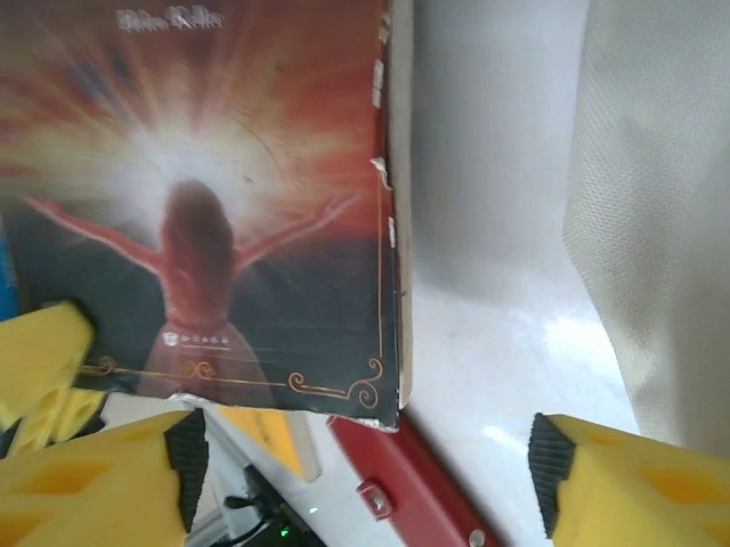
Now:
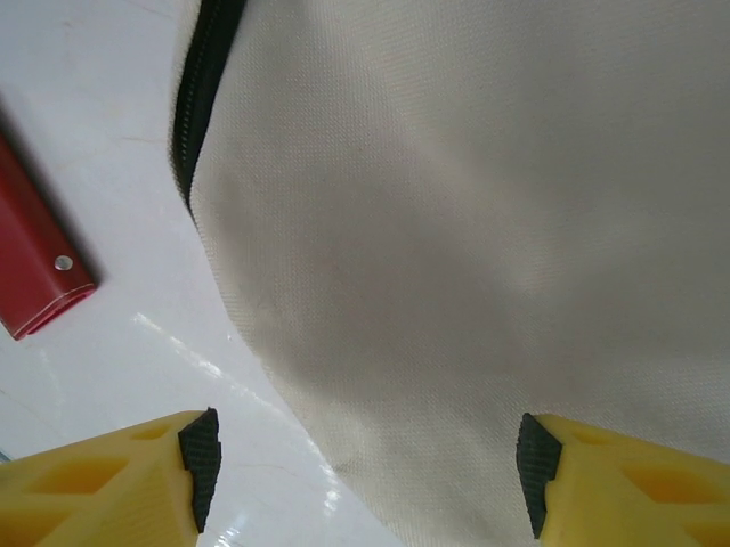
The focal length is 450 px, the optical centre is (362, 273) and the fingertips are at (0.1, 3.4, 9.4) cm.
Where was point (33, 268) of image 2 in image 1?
[449, 540]
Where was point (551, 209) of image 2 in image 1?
out of view
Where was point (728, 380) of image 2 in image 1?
out of view
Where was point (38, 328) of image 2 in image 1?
out of view
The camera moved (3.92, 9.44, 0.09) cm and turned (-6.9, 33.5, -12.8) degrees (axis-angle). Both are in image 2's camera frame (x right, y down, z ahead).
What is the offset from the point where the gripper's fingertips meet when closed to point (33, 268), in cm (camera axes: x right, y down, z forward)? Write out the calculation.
Same point in image 1: (449, 540)
Lens distortion: small
Corrected for the turn = (449, 540) rotated by (6.9, -33.5, 12.8) degrees = (119, 475)
Parallax in y = 475 - 268 = 207 px
Pixels from centre = 475 - 273 = 202 px
Depth = (focal length · move down - pixels from centre · move ahead) / parallax = (450 · 9.44 - 202 · 0.09) / 207 = (4248 - 18.18) / 207 = 4229.82 / 207 = 20.4 cm
Right of the camera ≈ -15.1 cm
Down from the camera ≈ -0.2 cm
Offset = (right, down, depth) - fingertips = (-15.1, -0.2, 20.4) - (0.1, 3.4, 9.4) = (-15.2, -3.6, 11.0) cm
Is that point where the fingertips would close? no
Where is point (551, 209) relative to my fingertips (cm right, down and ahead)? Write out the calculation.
Same point in image 1: out of view, so can't triangulate
Depth by eye ≈ 11.6 cm
Right of the camera = (x - centre x) · depth / focal length = (551 - 362) · 11.6 / 450 = 4.9 cm
Down from the camera = (y - centre y) · depth / focal length = (209 - 273) · 11.6 / 450 = -1.6 cm
Offset = (right, down, depth) - fingertips = (4.9, -1.6, 11.6) - (0.1, 3.4, 9.4) = (4.8, -5.0, 2.2) cm
Is that point where the fingertips would close? no
